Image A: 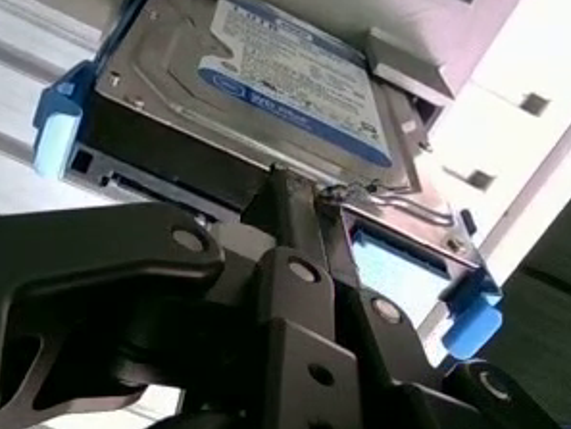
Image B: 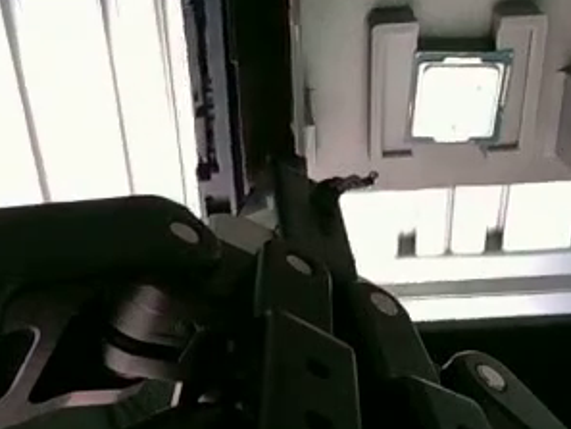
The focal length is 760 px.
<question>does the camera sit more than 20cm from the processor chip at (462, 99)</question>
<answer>yes</answer>
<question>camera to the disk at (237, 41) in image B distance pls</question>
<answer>15.3cm</answer>
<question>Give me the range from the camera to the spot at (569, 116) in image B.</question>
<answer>30.6cm</answer>
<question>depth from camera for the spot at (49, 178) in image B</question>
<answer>33.2cm</answer>
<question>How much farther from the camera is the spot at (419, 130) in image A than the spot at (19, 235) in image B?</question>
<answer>16.1cm</answer>
